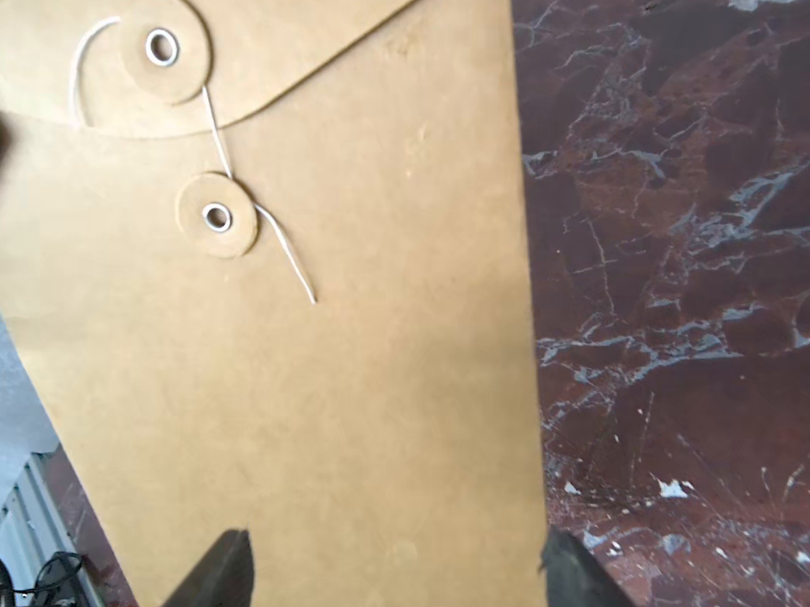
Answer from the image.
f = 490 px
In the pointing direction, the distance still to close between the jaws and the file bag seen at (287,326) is 6 cm.
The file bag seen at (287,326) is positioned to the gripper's left.
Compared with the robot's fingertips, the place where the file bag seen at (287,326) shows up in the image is higher.
